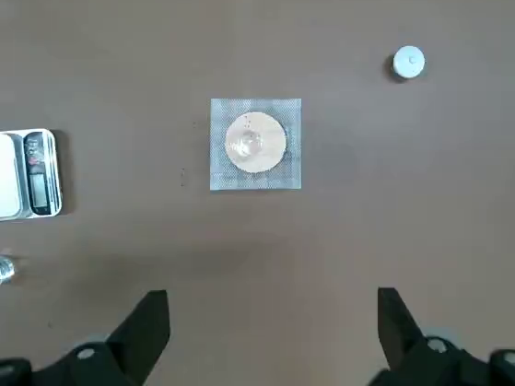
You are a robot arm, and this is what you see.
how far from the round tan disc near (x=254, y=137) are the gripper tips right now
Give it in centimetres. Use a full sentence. The round tan disc near (x=254, y=137) lies roughly 34.8 cm from the fingertips.
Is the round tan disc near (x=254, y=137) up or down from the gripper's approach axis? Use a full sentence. For pointing at the round tan disc near (x=254, y=137), the required vertical shift in the gripper's own frame is up.
